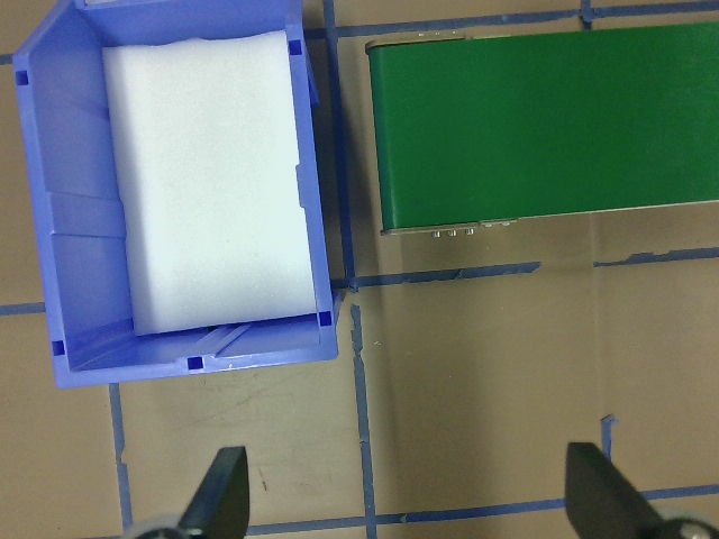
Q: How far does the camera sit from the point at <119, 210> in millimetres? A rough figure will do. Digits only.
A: 459
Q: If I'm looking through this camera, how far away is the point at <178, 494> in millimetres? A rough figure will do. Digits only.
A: 516
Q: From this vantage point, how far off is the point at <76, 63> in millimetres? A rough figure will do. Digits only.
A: 418
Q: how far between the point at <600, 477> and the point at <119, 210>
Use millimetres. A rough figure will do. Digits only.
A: 445
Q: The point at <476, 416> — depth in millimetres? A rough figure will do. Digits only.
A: 511
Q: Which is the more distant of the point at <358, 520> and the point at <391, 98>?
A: point at <358, 520>
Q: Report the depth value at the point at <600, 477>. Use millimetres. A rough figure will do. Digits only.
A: 121
